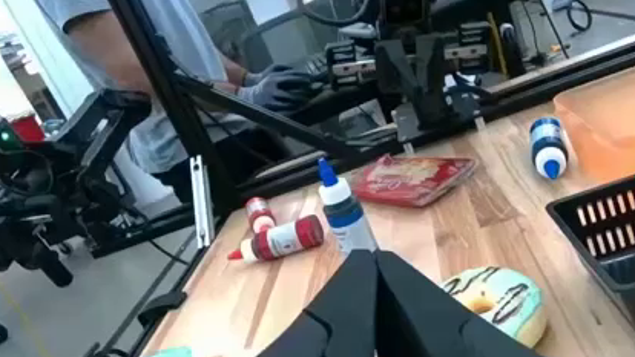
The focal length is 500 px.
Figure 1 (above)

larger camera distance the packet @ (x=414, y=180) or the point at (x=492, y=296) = The packet @ (x=414, y=180).
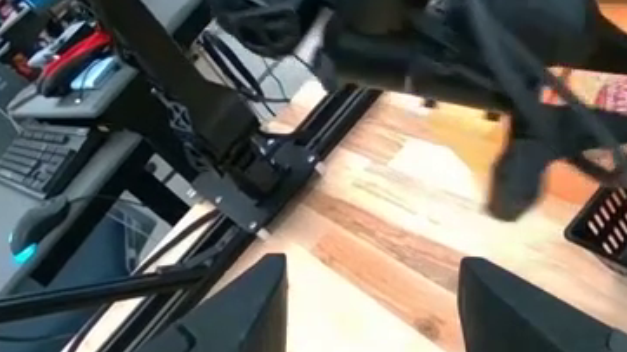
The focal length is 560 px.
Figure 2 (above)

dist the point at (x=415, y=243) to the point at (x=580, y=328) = 47.3 cm.
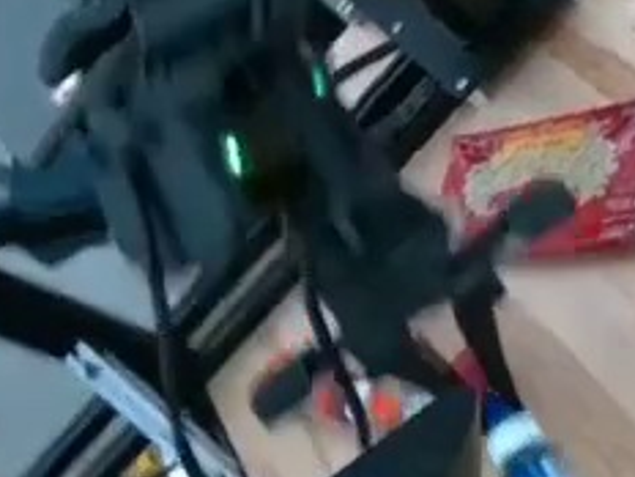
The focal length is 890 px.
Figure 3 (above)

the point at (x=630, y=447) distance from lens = 45.8 cm.
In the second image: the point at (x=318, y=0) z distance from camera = 32.8 cm.
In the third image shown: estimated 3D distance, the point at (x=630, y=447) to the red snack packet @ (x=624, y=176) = 16.7 cm.
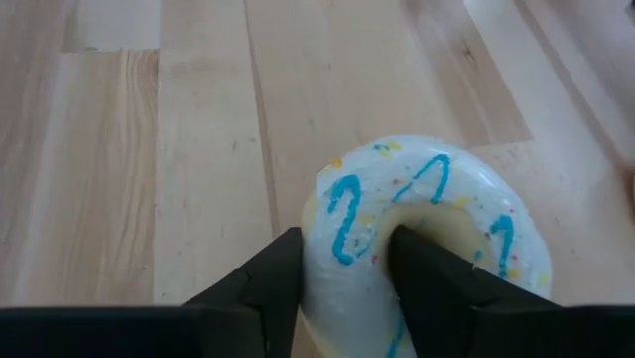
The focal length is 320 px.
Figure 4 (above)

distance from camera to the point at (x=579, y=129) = 16.5 cm.
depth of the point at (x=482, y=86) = 17.1 cm.
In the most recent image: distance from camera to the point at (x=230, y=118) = 14.5 cm.
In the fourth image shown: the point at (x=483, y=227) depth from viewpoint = 9.8 cm.
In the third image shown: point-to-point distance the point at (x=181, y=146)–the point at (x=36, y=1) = 87.2 cm.
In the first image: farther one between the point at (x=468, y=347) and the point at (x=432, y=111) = The point at (x=432, y=111).
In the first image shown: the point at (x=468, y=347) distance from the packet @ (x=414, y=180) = 54.8 cm.
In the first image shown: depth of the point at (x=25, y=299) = 386.8 cm.
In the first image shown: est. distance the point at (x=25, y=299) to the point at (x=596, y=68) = 428.4 cm.
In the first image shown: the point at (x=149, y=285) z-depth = 314.8 cm.
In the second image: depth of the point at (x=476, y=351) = 9.4 cm.
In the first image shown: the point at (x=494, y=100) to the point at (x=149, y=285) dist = 284.9 cm.
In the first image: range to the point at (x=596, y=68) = 69.6 cm.
